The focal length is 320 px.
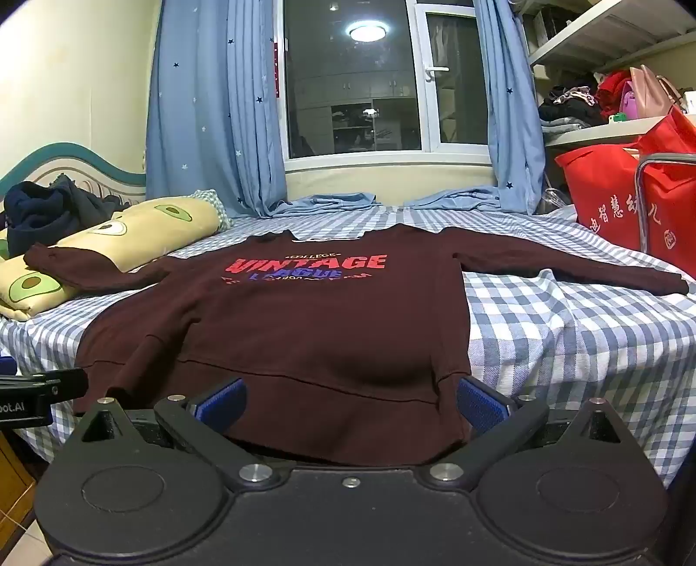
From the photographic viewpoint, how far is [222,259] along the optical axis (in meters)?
0.62

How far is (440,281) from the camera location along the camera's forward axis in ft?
1.23

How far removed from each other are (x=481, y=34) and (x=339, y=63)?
0.84m

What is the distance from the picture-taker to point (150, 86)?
4.766ft

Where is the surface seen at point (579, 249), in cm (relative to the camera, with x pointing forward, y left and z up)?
(58.8, -50.4, 10.9)

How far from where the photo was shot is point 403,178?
1.63 metres

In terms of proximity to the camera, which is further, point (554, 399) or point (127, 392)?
point (554, 399)

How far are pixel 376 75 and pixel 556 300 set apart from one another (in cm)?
179.7

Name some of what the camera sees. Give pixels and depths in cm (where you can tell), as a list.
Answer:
- avocado-print pillow [144,227]: 77.9 cm
- checked bed sheet [565,340]: 25.5 cm
- red bag [627,204]
- maroon sweatshirt [304,330]: 30.6 cm

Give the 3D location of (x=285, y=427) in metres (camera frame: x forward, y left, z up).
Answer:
(0.239, 0.053, -0.101)

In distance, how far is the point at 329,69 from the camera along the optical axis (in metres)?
1.57

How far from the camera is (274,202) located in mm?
1592

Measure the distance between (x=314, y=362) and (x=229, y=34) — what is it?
1.92 meters

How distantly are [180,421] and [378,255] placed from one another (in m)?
0.54

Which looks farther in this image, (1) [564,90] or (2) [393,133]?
(2) [393,133]

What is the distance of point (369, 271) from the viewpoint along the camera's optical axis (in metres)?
0.49

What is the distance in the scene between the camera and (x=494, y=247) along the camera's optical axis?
1.743 ft

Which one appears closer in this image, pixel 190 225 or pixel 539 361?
pixel 539 361
